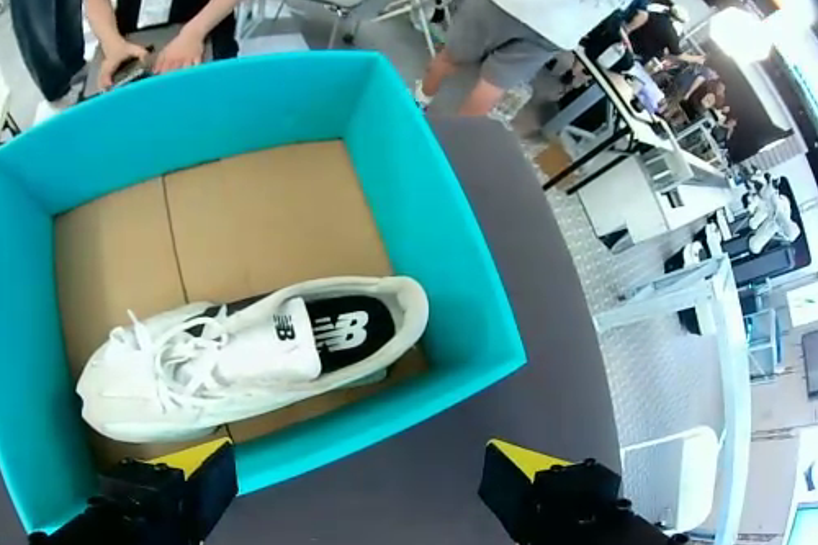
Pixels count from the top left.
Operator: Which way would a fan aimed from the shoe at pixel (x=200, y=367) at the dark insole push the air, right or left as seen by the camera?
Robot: right
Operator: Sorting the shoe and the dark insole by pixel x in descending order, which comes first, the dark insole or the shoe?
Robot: the dark insole
